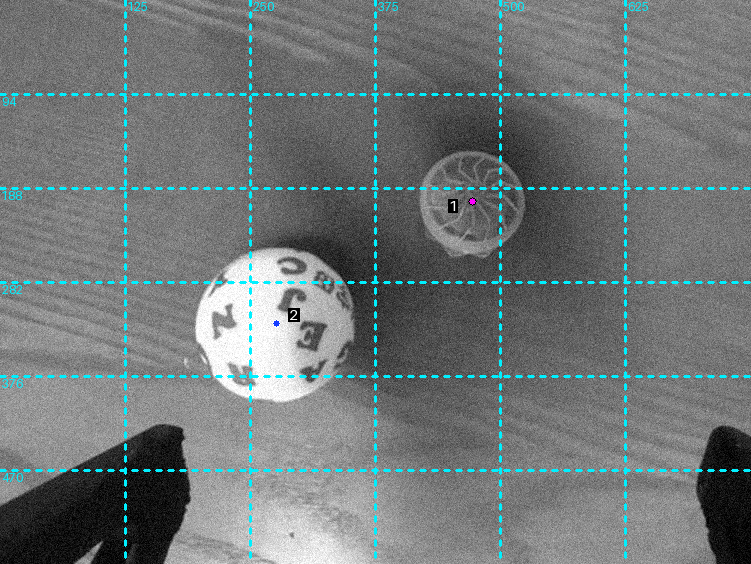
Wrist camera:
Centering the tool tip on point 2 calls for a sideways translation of 6.0cm to the left.
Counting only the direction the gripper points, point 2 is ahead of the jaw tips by 10.4cm.
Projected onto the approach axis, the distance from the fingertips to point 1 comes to 17.7cm.
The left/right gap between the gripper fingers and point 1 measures 1.8cm to the right.
